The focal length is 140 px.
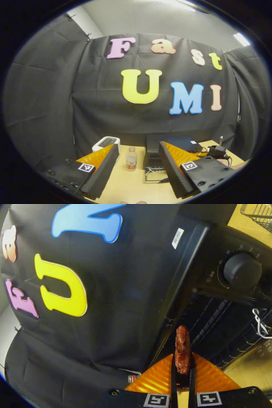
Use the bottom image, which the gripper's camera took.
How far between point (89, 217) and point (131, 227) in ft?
0.535

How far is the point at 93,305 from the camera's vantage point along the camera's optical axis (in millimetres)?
601

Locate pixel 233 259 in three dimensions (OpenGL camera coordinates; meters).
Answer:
(0.081, 0.046, -0.093)

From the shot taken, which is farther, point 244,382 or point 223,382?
point 244,382

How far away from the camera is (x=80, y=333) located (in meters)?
0.729

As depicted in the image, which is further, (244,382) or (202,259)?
(244,382)

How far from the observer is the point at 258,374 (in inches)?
5.93

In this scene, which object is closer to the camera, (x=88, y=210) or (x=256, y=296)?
(x=256, y=296)

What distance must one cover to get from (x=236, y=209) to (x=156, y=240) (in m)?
0.290

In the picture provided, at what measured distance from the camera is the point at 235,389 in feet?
0.182

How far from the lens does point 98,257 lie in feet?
1.523

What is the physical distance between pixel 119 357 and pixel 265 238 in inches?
34.47

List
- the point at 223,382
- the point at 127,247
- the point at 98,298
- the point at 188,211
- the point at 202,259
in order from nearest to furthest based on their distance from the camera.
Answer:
1. the point at 223,382
2. the point at 202,259
3. the point at 188,211
4. the point at 127,247
5. the point at 98,298

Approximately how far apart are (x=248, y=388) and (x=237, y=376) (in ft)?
0.775

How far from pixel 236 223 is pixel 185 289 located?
1.227ft

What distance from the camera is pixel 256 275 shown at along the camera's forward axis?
9.0 centimetres

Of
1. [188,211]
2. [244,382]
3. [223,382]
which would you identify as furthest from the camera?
[188,211]

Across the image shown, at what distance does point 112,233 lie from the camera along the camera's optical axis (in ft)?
1.361

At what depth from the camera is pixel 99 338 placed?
0.726 m

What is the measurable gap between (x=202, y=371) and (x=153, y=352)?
0.137 metres

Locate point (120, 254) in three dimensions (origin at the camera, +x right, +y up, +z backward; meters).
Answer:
(-0.063, 0.193, -0.450)

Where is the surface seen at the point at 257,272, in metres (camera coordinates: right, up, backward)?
(0.106, 0.034, -0.087)

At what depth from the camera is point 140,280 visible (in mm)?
495
